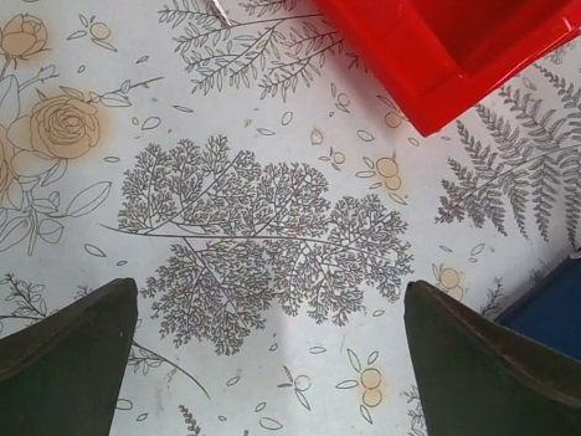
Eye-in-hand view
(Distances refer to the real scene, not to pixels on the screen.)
A straight line from the spot at pixel (144, 208) to the spot at pixel (287, 163) would be six centimetres long.
A straight line from the spot at pixel (562, 95) to the spot at pixel (430, 288) would be twenty-one centimetres long.
A straight line from the spot at pixel (575, 31) to the spot at pixel (222, 241) would be sixteen centimetres long.
In camera coordinates, the spot at pixel (144, 208) has a depth of twenty-one centimetres.
Of the spot at pixel (287, 163) and the spot at pixel (430, 288), the camera is farther from the spot at pixel (287, 163).
